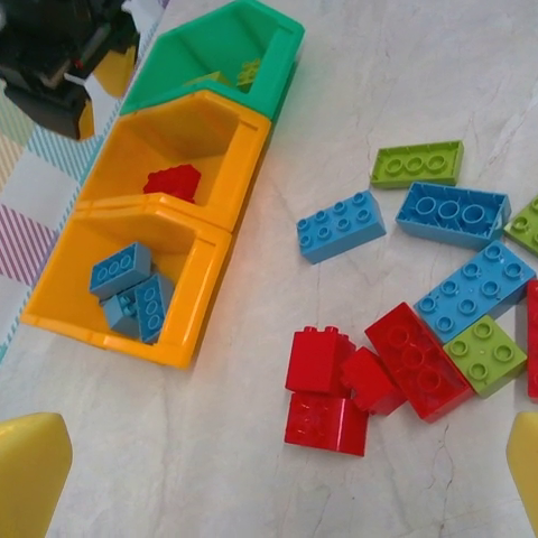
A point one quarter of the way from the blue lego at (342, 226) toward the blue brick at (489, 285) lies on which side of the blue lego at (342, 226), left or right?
Right.
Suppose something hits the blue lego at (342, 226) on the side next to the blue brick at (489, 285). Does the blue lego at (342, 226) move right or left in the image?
Left.
